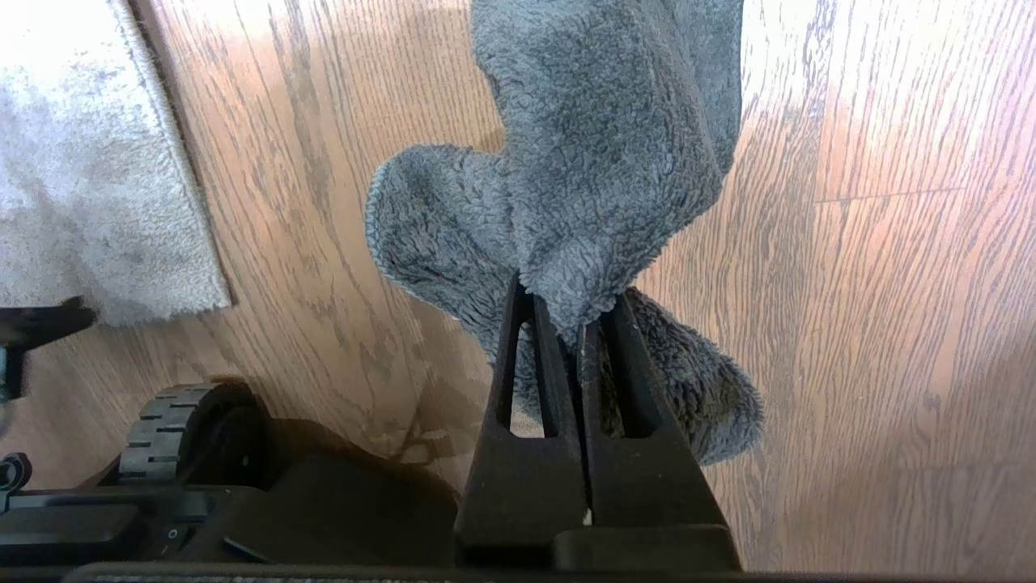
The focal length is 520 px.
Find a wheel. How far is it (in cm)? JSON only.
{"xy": [188, 418], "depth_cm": 44.1}
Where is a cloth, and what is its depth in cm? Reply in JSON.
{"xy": [106, 240], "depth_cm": 45.6}
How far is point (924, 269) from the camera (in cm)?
46.8
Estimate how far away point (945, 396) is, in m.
0.519
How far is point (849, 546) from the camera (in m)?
0.604
